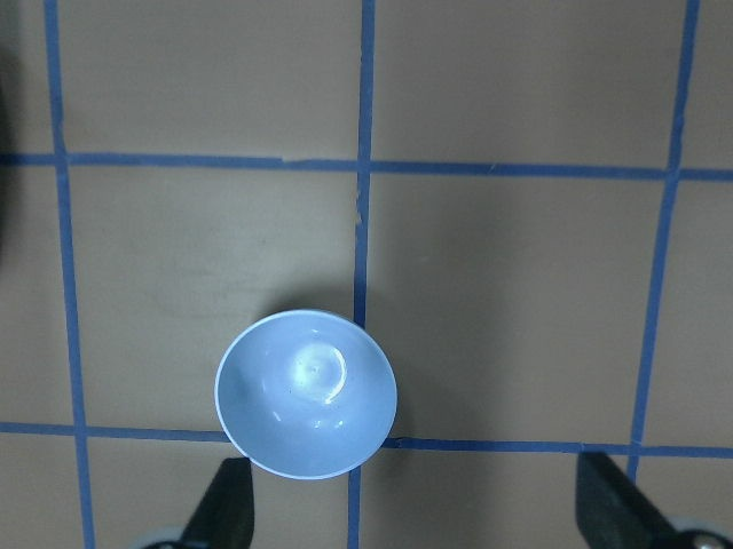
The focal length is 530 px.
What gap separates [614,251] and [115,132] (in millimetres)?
405

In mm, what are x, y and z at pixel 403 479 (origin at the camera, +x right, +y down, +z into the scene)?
(30, 180, 471)

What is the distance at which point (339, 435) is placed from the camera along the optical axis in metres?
0.436

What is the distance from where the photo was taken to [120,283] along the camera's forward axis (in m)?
0.438

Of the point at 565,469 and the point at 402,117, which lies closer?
the point at 402,117

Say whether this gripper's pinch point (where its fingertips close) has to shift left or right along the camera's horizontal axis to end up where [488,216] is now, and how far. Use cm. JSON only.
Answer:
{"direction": "right", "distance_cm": 8.2}

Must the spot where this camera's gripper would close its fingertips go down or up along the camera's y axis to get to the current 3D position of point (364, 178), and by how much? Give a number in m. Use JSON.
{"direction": "up", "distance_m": 0.135}

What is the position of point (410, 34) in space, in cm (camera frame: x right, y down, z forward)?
(3.1, -18.1, 39.8)

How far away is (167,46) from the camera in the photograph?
1.320 feet

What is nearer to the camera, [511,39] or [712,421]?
[511,39]

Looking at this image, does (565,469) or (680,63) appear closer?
(680,63)

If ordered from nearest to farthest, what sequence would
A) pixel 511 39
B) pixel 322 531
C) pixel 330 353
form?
pixel 511 39 → pixel 330 353 → pixel 322 531

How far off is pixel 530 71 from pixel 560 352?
0.741 ft

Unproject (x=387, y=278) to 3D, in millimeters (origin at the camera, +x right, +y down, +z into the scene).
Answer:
(15, 1, 435)

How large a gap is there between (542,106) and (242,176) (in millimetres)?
238

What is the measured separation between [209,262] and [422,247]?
0.174m

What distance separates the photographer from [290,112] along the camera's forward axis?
0.410 m

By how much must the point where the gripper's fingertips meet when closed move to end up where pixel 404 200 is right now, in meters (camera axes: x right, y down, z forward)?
(0.016, -0.118, 0.261)

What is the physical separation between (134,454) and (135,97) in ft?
0.996

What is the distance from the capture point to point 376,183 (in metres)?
0.419

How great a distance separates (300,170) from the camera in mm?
418

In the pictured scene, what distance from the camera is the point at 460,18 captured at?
39.5 cm

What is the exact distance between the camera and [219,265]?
1.426 feet

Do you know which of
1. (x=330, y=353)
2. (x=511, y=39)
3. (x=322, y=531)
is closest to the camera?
(x=511, y=39)

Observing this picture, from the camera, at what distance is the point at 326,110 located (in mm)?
409

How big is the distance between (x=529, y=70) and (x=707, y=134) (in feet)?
0.478

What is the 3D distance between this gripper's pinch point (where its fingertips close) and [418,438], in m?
0.315
